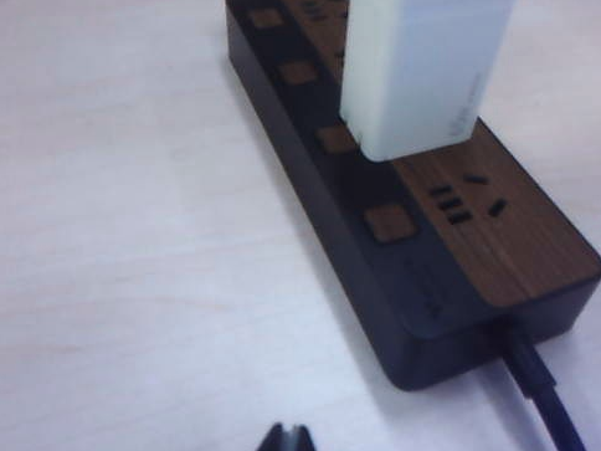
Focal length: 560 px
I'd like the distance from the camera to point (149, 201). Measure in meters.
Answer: 0.227 meters
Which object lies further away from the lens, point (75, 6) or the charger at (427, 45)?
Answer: Point (75, 6)
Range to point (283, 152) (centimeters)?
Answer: 23.2 centimeters
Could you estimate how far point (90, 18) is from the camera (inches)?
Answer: 12.1 inches
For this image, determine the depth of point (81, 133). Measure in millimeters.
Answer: 251 millimeters
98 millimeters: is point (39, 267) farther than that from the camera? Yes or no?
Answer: Yes
